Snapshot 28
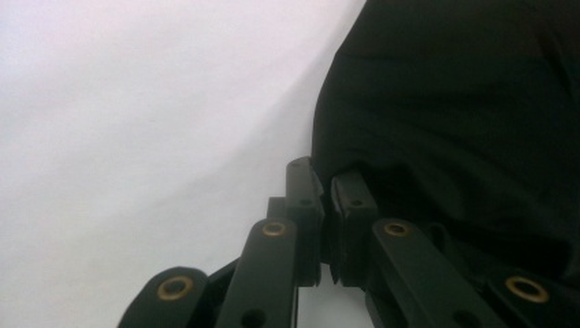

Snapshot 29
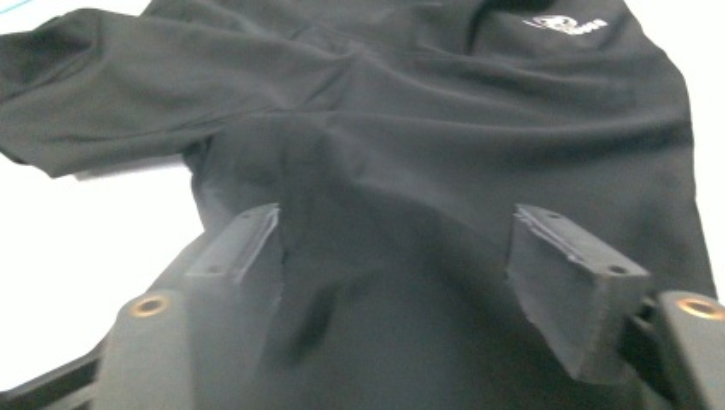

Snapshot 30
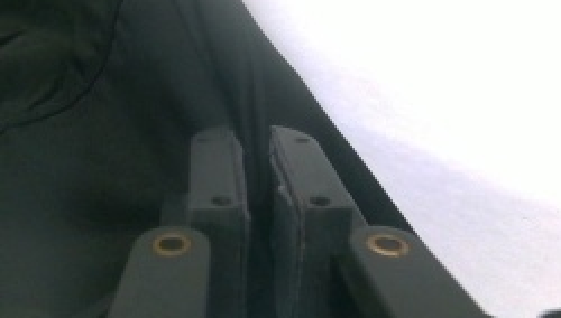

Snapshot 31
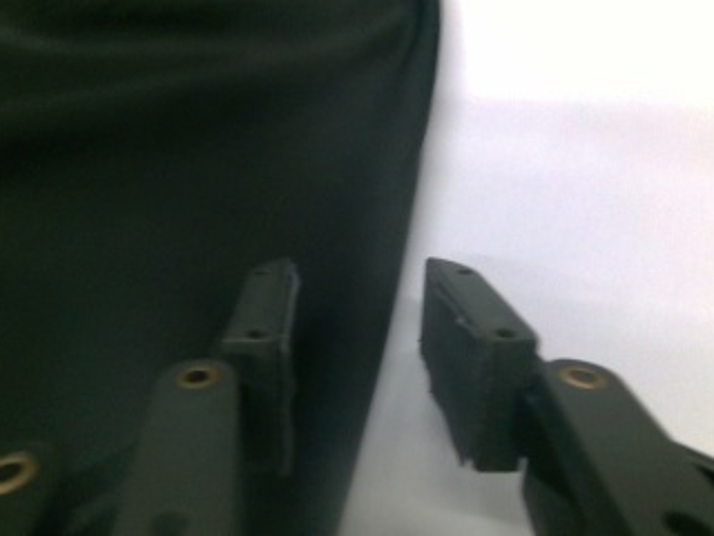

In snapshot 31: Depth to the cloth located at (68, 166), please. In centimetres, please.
14.5 centimetres
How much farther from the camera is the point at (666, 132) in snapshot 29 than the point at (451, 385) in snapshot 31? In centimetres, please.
9.5 centimetres
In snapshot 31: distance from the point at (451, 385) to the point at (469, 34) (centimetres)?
13.3 centimetres
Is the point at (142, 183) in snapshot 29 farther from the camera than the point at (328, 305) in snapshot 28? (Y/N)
Y
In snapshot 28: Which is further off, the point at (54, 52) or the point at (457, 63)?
the point at (457, 63)
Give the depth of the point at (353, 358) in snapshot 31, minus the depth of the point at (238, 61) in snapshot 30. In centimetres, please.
-5.1 centimetres
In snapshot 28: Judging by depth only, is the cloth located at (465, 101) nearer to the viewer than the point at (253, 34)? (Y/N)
N
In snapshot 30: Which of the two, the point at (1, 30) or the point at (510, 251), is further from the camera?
the point at (1, 30)
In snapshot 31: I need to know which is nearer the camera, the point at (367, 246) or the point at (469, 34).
the point at (367, 246)
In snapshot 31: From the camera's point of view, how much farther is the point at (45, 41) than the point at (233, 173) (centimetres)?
3.0 centimetres
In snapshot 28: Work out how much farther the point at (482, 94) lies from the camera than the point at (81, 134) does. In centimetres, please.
6.8 centimetres
